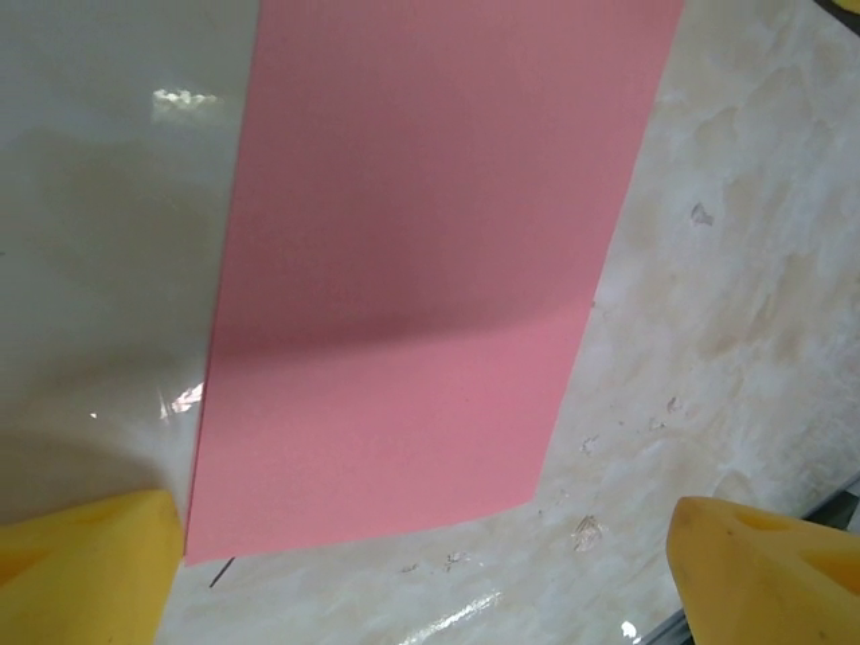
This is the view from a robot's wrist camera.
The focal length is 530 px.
[request] How far does the TCP still need to travel forward to reach the level of the paper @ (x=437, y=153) (centimeters)?
[reply] Approx. 3.7 cm.
[request] how much sideways and how much vertical for the gripper to target the paper
Report lengths in centimeters.
[reply] 0.2 cm right, 5.7 cm up.
